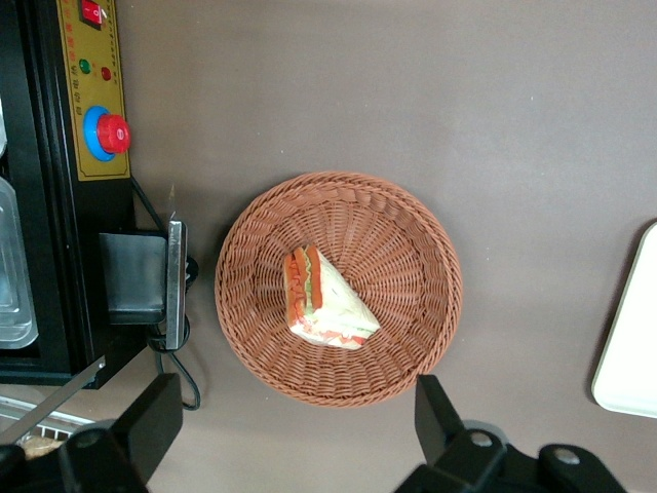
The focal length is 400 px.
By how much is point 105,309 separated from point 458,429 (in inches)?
17.67

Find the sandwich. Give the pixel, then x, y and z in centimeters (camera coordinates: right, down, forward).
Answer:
(323, 303), at (-0.7, 5.1, 39.8)

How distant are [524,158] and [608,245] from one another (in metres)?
0.156

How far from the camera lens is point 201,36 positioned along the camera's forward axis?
46.9 centimetres

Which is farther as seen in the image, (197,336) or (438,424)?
(197,336)

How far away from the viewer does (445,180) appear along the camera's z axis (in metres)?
0.488

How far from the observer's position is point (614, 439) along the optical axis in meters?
0.552

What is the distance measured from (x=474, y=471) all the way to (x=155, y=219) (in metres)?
0.507

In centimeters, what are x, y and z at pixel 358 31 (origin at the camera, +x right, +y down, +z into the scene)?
(3.2, -25.5, 45.9)

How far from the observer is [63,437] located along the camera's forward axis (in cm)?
57.8

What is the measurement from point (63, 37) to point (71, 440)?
405mm

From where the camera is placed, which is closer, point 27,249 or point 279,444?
point 27,249

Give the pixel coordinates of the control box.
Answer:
(93, 91)

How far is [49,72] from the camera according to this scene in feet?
1.149

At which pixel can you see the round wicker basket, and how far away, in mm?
(411,247), 496 mm

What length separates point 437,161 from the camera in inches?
19.07

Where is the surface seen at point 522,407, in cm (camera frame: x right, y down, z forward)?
(26.5, 21.6, 54.9)

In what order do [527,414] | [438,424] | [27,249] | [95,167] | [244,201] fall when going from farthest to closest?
[527,414]
[244,201]
[95,167]
[27,249]
[438,424]

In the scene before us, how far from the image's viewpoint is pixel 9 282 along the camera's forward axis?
421 millimetres

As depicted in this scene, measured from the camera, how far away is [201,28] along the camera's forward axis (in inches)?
18.38
